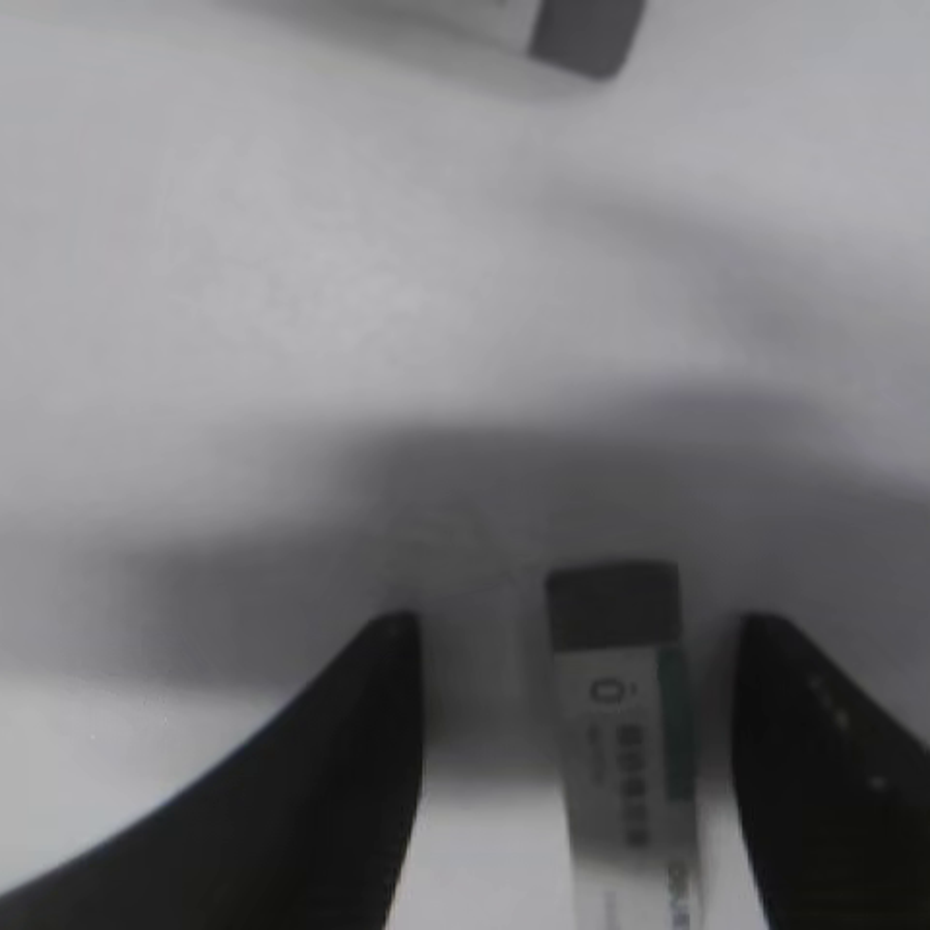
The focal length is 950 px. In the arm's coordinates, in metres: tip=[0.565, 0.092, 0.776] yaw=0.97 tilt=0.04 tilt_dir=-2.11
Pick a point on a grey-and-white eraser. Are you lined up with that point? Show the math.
Grey-and-white eraser: at (622, 766)
Where the gripper would land: (573, 682)
Offset right in the image ≈ 0.007 m
Offset up in the image ≈ -0.006 m
Image right, in the arm's axes = (cos(yaw), sin(yaw)) = (cos(0.97), sin(0.97)) = (0.565, 0.825)
Image up, in the arm's axes = (-sin(yaw), cos(yaw)) = (-0.825, 0.565)
Move = offset right × image right + offset up × image up = 0.007 × (0.565, 0.825) + (-0.006) × (-0.825, 0.565) = (0.009, 0.002) m
Goal = tip + move = (0.565, 0.092) + (0.009, 0.002) = (0.574, 0.094) m
Distance to move = √(0.009² + 0.002²) = 0.009 m
Lined up (within 0.02 m)? 0.009 < 0.02, so yes
